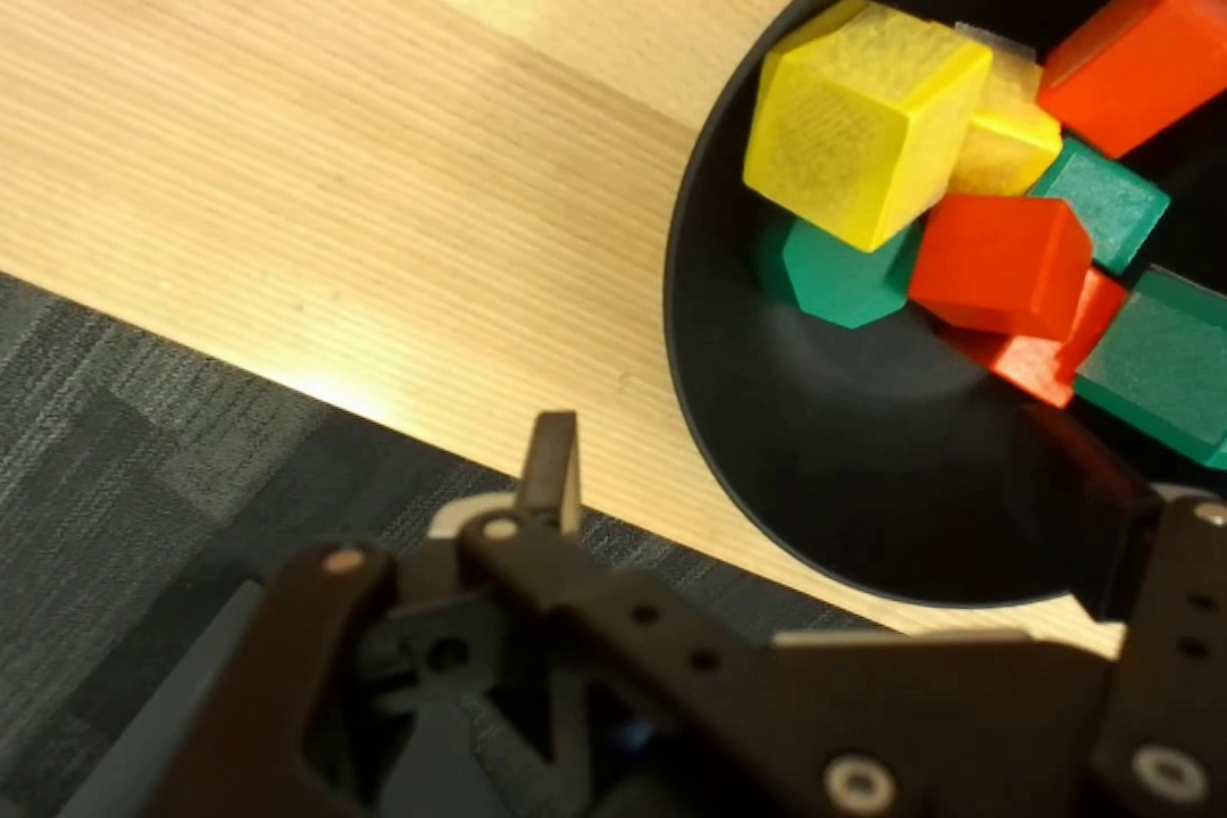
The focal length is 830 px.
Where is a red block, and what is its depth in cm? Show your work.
Position in the image: (1002, 265)
Edge pixels: (920, 252), (1084, 274)
Size in pixels = √((1084 - 920)² + (274 - 252)²) = 165 px
Physical size ≈ 4.0 cm
Depth = focal length · physical size / size in pixels = 830 · 4.0 / 165 = 20.1 cm
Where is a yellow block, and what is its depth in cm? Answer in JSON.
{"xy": [871, 83], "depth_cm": 17.2}
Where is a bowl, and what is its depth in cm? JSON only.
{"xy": [856, 430], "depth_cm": 25.9}
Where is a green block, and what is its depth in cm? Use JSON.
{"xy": [1199, 367], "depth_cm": 20.5}
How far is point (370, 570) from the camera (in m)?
0.104
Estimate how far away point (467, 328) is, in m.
0.267
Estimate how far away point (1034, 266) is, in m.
0.195
